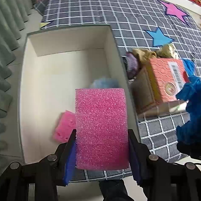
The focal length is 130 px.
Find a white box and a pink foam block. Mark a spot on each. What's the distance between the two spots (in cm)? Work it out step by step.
White box: at (29, 87), depth ≈ 25.1 cm
Pink foam block: at (101, 125), depth ≈ 10.1 cm
Offset in the image plane ≈ 16.5 cm
Depth offset = 25.1 - 10.1 = 15.0 cm
Total distance = sqrt(offset in the image plane^2 + depth offset^2) = sqrt(16.5^2 + 15.0^2) = 22.3 cm
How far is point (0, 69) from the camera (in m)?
0.708
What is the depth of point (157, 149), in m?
0.282
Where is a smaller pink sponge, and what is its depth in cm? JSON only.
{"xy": [64, 126], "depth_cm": 25.6}
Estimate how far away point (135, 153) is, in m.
0.083
